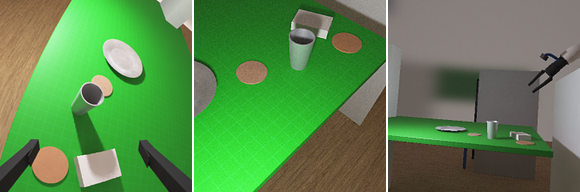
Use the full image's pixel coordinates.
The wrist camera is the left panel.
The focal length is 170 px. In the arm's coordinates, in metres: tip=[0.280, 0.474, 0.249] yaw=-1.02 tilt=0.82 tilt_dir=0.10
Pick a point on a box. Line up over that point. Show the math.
Box: at (97, 167)
Spot straight below the gripper: (39, 166)
Gap right in the picture: about 0.149 m
Gap up in the picture: about 0.006 m
Picture right, in the arm's axes = (cos(yaw), sin(yaw)) = (cos(-1.02), sin(-1.02)) = (0.523, -0.852)
Picture up, in the arm's axes = (-sin(yaw), cos(yaw)) = (0.852, 0.523)
Move = gap right * picture right + gap up * picture up = 0.149 * (0.523, -0.852) + 0.006 * (0.852, 0.523) = (0.083, -0.124) m
New position = tip + move = (0.280, 0.474) + (0.083, -0.124) = (0.363, 0.350) m
Length of the move = sqrt(0.083^2 + (-0.124)^2) = 0.149 m
Lined up before the move (within 0.02 m)? 0.149 >= 0.02, so no
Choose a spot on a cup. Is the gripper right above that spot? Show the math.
Cup: at (90, 96)
Spot straight below the gripper: (39, 166)
Gap right in the picture: about 0.117 m
Gap up in the picture: about 0.206 m
Picture right, in the arm's axes = (cos(yaw), sin(yaw)) = (cos(-1.02), sin(-1.02)) = (0.523, -0.852)
Picture up, in the arm's axes = (-sin(yaw), cos(yaw)) = (0.852, 0.523)
Move = gap right * picture right + gap up * picture up = 0.117 * (0.523, -0.852) + 0.206 * (0.852, 0.523) = (0.237, 0.008) m
New position = tip + move = (0.280, 0.474) + (0.237, 0.008) = (0.517, 0.482) m
Length of the move = sqrt(0.237^2 + 0.008^2) = 0.237 m
Lined up (within 0.02 m)? 0.237 >= 0.02, so no
